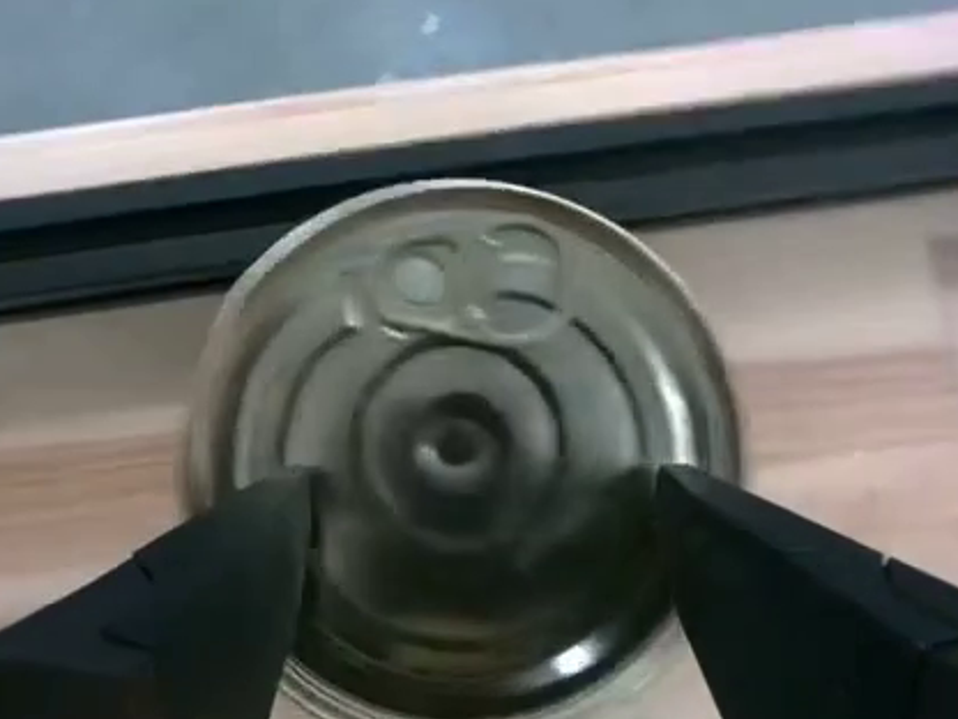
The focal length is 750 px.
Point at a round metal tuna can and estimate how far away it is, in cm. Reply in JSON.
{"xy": [461, 356], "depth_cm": 11.7}
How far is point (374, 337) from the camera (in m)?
0.118
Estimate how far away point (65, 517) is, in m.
0.154
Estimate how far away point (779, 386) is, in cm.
15.9
